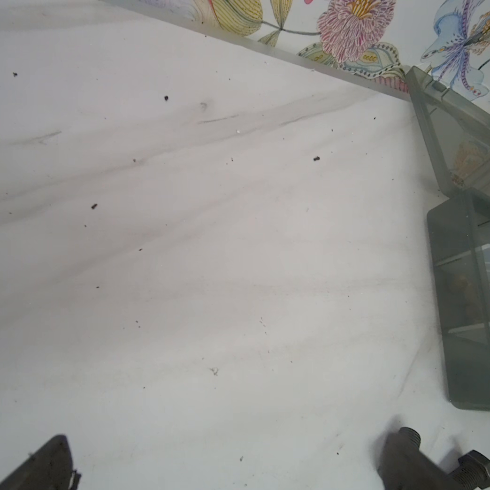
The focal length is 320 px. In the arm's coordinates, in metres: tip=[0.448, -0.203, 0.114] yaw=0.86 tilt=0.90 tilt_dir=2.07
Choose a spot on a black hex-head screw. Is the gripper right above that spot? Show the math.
Black hex-head screw: pixel (475, 474)
Going straight down, the gripper lands at: (157, 427)
Error right in the image ~ 0.246 m
Error up in the image ~ -0.038 m
Image right, in the arm's axes = (cos(yaw), sin(yaw)) = (cos(0.86), sin(0.86)) = (0.652, 0.758)
Image up, in the arm's axes = (-sin(yaw), cos(yaw)) = (-0.758, 0.652)
Move = error right * image right + error up * image up = 0.246 * (0.652, 0.758) + (-0.038) * (-0.758, 0.652) = (0.189, 0.162) m
Goal = tip + move = (0.448, -0.203) + (0.189, 0.162) = (0.637, -0.041) m
Distance to move = sqrt(0.189**2 + 0.162**2) = 0.249 m
Lined up (within 0.02 m)? 0.249 >= 0.02, so no
